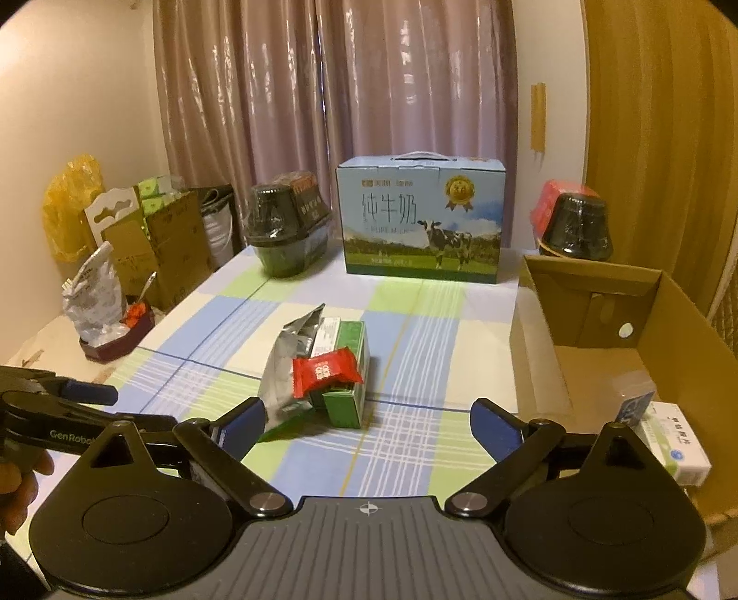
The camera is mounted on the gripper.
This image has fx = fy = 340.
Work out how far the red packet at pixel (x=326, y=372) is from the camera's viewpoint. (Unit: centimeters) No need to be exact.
32
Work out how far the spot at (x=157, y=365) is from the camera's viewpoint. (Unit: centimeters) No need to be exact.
44
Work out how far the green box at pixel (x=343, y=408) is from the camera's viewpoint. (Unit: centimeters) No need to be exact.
33
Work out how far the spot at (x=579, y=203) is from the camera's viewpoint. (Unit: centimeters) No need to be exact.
42
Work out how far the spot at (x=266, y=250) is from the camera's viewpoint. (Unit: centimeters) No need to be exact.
59
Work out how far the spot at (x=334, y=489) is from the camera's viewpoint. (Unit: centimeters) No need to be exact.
29
